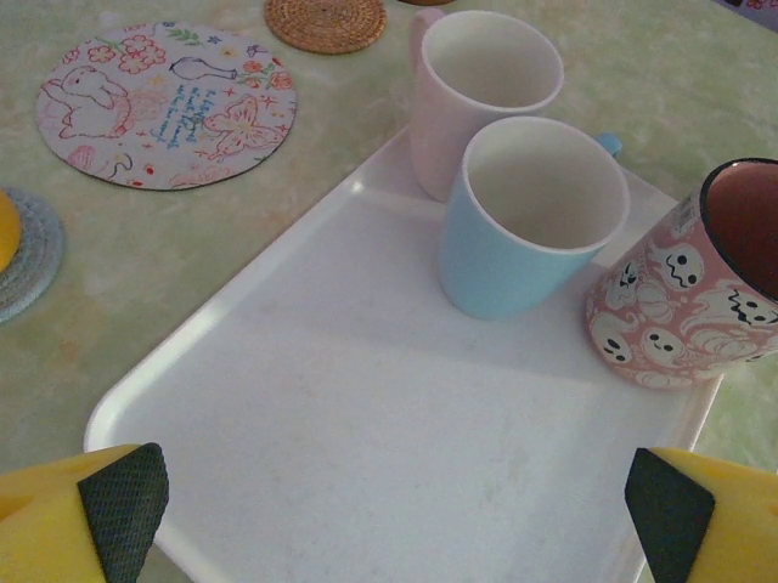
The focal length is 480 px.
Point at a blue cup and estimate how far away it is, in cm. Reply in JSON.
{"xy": [539, 201], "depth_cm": 28.1}
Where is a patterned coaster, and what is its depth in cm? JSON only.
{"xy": [163, 106], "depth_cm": 35.3}
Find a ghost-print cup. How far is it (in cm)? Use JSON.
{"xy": [685, 309], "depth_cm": 22.8}
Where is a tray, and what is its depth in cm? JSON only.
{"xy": [358, 431], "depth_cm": 26.5}
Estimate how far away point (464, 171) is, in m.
0.223
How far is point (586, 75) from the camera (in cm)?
43.2
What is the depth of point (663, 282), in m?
0.234
